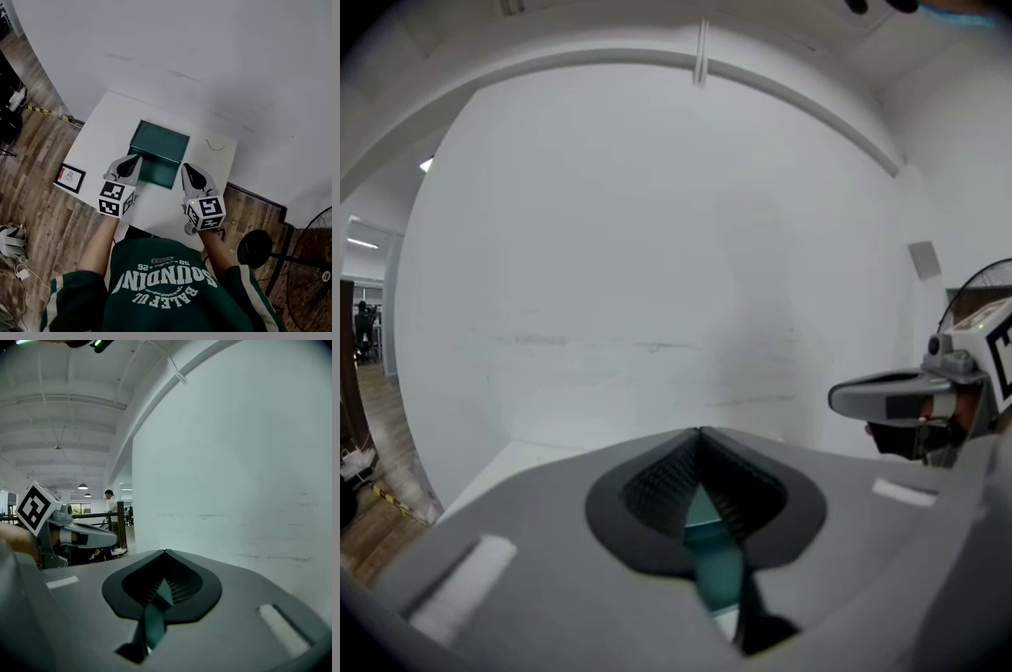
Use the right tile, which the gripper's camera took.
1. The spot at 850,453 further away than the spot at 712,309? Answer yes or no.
Yes
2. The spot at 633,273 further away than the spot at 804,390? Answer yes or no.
No
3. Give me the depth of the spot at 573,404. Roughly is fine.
The spot at 573,404 sits 44 cm from the camera.
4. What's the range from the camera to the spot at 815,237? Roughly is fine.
The distance between the camera and the spot at 815,237 comes out to 50 cm.
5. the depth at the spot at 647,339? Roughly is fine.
Looking through the camera, the spot at 647,339 is about 46 cm away.
